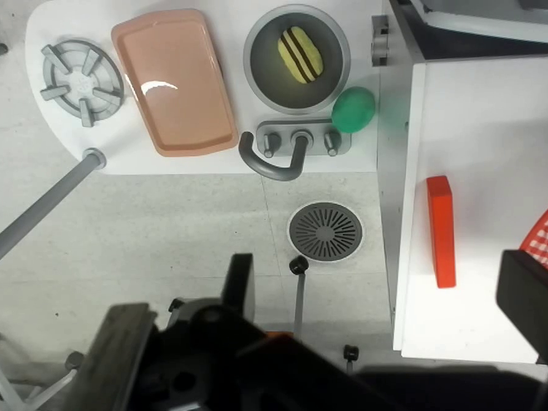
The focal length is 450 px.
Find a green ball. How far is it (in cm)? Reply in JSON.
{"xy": [354, 109], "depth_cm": 66.2}
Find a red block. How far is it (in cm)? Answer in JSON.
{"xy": [442, 233], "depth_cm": 34.4}
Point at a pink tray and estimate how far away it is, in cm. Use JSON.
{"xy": [181, 80], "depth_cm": 70.7}
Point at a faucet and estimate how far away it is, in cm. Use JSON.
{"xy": [280, 172], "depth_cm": 61.5}
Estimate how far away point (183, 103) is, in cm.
72.9
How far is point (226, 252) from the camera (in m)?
1.546
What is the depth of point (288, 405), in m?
0.083
